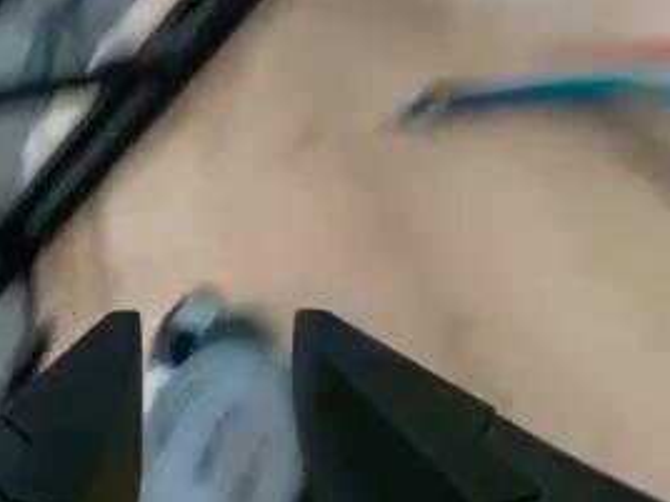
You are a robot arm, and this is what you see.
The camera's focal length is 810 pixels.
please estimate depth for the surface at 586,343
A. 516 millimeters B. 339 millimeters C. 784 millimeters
B
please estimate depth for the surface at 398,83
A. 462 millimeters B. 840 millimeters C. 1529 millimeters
A
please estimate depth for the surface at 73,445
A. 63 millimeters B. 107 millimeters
A
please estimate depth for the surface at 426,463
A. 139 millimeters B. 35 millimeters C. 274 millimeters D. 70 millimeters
D
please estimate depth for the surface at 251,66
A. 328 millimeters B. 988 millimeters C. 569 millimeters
C
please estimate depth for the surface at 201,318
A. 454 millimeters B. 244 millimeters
A
